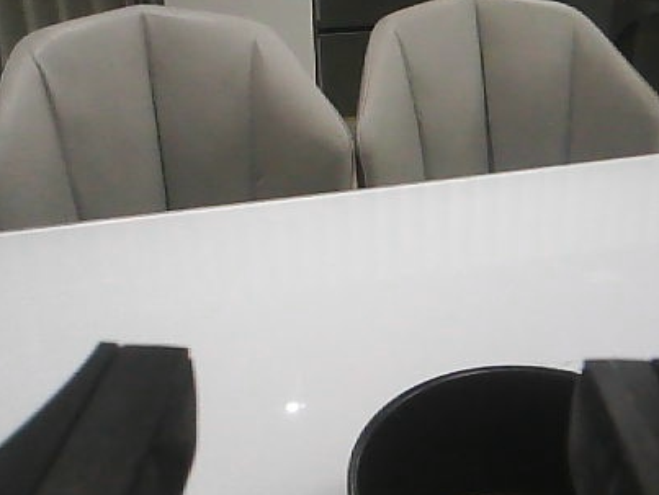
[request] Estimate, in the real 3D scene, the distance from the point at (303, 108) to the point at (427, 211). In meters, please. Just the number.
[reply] 0.290
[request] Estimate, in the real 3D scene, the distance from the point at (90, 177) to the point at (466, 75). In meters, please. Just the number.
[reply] 0.564
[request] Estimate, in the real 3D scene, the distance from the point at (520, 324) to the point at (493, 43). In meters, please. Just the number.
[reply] 0.693
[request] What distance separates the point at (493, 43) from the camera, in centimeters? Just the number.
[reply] 122.2
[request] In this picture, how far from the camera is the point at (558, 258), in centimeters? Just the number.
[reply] 75.6
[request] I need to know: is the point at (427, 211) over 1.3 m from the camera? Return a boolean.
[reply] false
